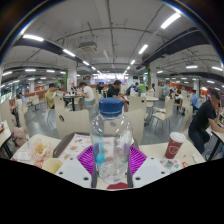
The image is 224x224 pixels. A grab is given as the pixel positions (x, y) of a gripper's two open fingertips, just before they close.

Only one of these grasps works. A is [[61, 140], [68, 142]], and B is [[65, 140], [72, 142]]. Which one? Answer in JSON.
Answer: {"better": "A", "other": "finger_hits_object"}

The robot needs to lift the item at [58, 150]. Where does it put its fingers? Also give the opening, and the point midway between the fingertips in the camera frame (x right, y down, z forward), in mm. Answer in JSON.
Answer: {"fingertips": [[58, 142], [71, 140]], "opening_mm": 85, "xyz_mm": [-289, 181, 449]}

